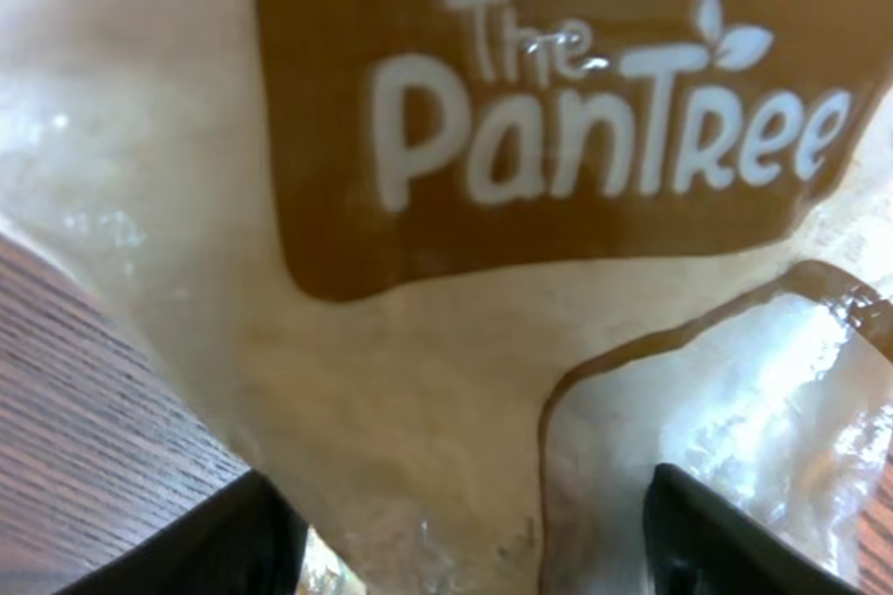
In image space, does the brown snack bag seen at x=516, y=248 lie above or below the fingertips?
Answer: above
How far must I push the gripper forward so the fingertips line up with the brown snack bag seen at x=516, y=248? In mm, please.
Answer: 8 millimetres
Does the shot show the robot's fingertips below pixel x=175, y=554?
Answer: no
